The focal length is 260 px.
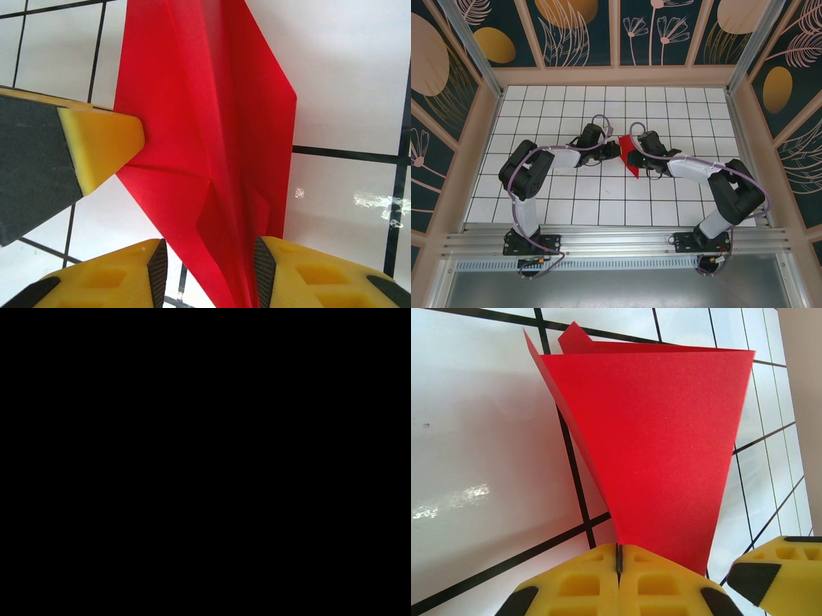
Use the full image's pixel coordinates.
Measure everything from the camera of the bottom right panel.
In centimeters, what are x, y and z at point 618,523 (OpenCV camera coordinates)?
(0.1, 2.5, 10.6)

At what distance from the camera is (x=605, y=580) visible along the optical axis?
6.6 cm

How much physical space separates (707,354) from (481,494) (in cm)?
9.5

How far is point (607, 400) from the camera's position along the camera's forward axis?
91 mm

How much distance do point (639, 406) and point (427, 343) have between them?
3.06 inches

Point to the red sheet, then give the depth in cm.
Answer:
(656,434), 9.6 cm

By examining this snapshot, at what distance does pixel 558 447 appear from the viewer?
0.408 feet

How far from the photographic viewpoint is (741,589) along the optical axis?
13.9cm

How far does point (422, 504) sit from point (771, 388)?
43.9 cm

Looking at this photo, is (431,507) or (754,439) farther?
(754,439)

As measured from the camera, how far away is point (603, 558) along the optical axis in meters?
0.080

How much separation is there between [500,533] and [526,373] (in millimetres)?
69

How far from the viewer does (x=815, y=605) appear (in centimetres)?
12.4

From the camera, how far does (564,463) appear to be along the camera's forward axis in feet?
0.413

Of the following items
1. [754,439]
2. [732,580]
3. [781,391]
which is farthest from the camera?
[781,391]

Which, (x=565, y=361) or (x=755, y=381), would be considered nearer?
(x=565, y=361)

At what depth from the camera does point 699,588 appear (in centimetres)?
6.3

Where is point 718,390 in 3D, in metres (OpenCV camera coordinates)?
(0.035, -0.024, 0.089)
